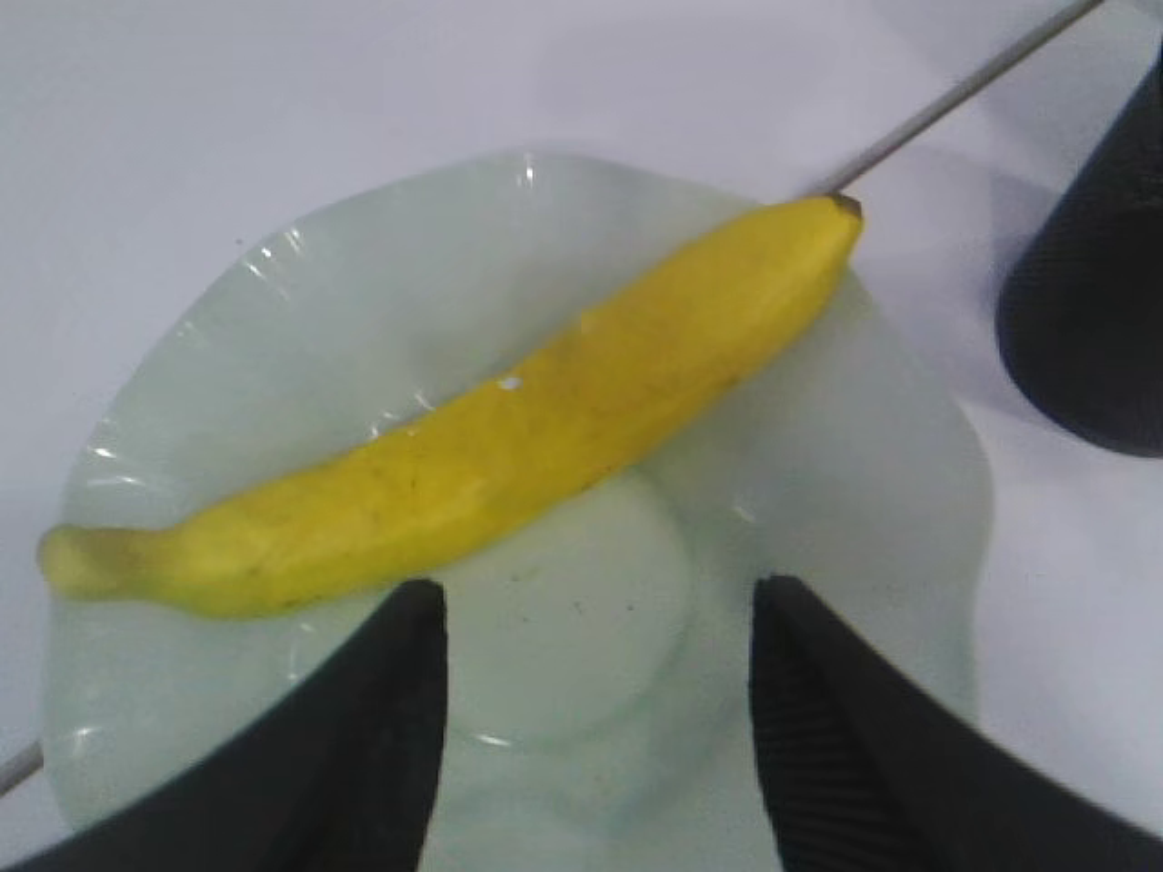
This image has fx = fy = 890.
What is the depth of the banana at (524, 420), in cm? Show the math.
True size ≈ 17.4 cm
Edge pixels: (138, 597), (841, 277)
Size in pixels = √((841 - 138)² + (597 - 277)²) = 772 px
Distance from the camera = focal length × true size / size in pixels = 890 × 17.4 / 772 = 20.1 cm
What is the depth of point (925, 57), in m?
0.305
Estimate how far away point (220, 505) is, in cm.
21.0
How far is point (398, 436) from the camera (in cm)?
22.1
